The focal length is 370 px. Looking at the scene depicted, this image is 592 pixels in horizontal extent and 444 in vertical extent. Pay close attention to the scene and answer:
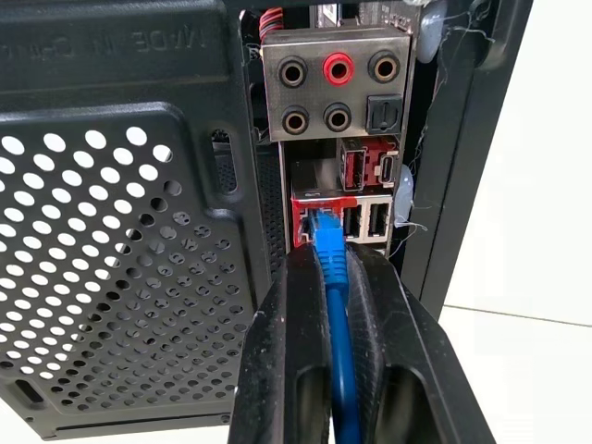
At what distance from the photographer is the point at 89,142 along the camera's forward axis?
9.3 cm

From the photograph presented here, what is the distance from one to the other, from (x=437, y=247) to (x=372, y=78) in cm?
6.3

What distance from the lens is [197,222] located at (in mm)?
111

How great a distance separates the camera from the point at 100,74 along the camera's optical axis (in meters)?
0.084

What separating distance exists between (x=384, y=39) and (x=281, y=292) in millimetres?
64

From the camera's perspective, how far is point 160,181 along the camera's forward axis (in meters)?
0.101

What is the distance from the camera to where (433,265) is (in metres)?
0.130

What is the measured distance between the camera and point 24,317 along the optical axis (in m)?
0.129

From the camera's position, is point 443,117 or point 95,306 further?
point 95,306

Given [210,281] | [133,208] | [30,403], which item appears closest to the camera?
[133,208]

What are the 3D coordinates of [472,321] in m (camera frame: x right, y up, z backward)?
(0.116, -0.064, -0.234)

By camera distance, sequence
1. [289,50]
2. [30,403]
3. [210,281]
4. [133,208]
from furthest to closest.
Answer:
[30,403] → [210,281] → [133,208] → [289,50]

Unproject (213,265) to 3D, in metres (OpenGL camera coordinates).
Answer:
(-0.026, -0.014, -0.121)

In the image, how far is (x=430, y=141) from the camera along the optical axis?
0.102 m

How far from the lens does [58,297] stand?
0.125 metres

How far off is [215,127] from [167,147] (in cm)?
1.4

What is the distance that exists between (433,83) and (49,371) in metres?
0.175

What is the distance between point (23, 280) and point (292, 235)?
0.295 feet

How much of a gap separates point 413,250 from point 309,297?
68 millimetres

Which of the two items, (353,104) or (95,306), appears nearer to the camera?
(353,104)

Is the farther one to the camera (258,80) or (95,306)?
(95,306)

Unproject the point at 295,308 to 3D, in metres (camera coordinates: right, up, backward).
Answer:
(0.001, -0.016, -0.067)

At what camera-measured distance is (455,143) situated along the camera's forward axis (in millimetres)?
103
